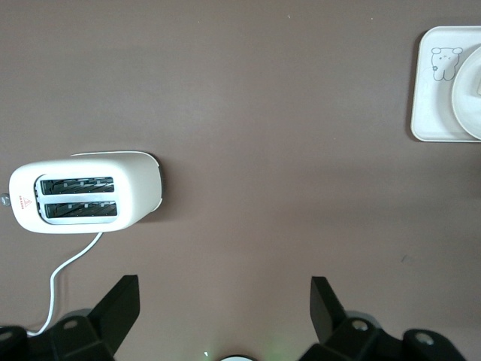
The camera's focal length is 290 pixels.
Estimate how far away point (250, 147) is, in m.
0.623
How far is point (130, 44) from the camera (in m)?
0.596
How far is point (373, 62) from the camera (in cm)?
58.6
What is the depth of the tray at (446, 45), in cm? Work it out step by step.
Actual size ≈ 22.5 cm
Edges: (446, 26), (446, 141)
Apparent size = 141 - 26 = 115 px
Depth = focal length * actual size / apparent size = 290 * 22.5 / 115 = 56.7 cm
